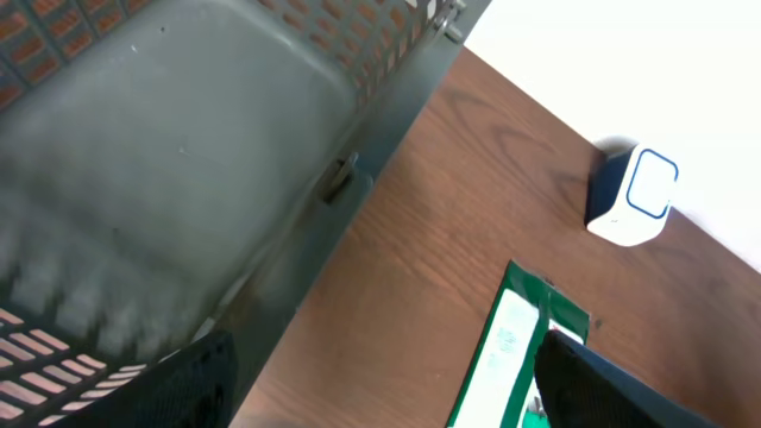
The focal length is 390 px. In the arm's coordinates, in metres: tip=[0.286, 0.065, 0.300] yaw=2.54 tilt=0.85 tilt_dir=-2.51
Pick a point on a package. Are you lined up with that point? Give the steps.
Package: pixel (497, 403)
Where the gripper would land if lowered vertically: (265, 346)
Offset right in the picture ≈ 0.253 m
Offset up in the picture ≈ -0.056 m
Picture right, in the arm's axes = (cos(yaw), sin(yaw)) = (cos(2.54), sin(2.54)) = (-0.824, 0.566)
Picture up, in the arm's axes = (-sin(yaw), cos(yaw)) = (-0.566, -0.824)
Move = offset right · picture right + offset up · picture up = 0.253 · (-0.824, 0.566) + (-0.056) · (-0.566, -0.824) = (-0.177, 0.189) m
New position = tip + move = (0.286, 0.065) + (-0.177, 0.189) = (0.109, 0.254) m
Length of the move = √((-0.177)² + 0.189²) = 0.259 m
Lined up (within 0.02 m)? 0.259 ≥ 0.02, so no
